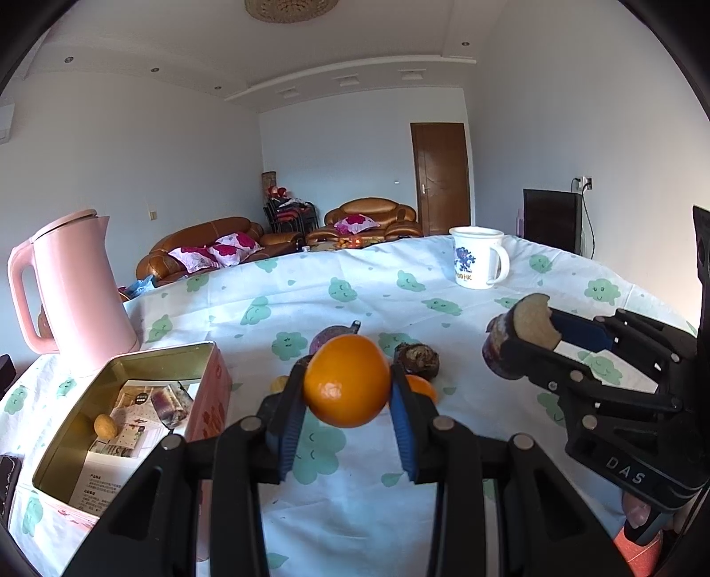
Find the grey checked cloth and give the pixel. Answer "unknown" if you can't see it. unknown
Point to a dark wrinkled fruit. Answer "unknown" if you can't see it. x=417, y=360
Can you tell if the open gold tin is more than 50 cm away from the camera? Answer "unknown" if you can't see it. No.
